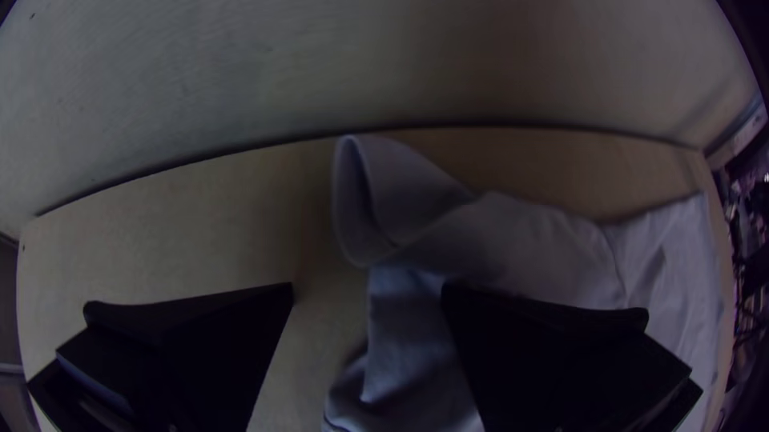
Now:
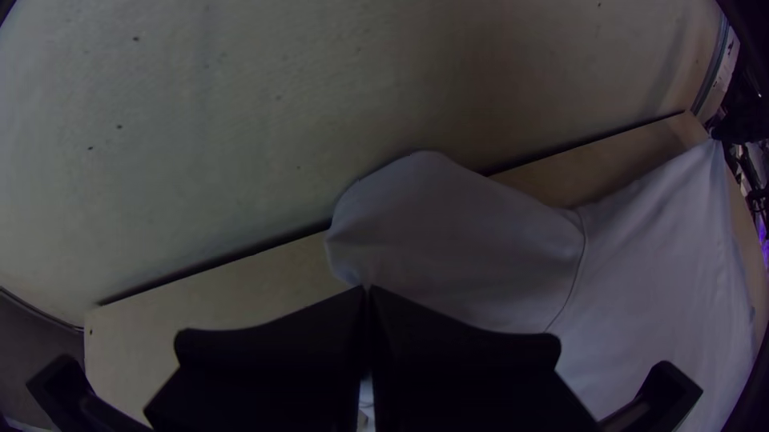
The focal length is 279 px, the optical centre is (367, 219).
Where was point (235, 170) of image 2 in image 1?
[168, 24]
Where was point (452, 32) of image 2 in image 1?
out of view
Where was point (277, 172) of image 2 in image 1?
[225, 34]
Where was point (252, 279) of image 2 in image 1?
[170, 187]
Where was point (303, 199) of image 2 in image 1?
[255, 83]
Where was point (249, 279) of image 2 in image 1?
[167, 186]
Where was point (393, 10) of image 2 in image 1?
out of view
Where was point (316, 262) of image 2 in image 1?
[255, 173]
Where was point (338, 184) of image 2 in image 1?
[308, 69]
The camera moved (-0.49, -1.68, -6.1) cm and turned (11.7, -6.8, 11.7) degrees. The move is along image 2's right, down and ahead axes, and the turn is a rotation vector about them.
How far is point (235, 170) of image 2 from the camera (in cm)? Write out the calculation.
Match in image 1: (168, 24)
Lens distortion: too large to triangulate
Depth ≈ 15.3 cm
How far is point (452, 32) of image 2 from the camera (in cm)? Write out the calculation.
Match in image 1: out of view, so can't triangulate
Depth ≈ 12.2 cm
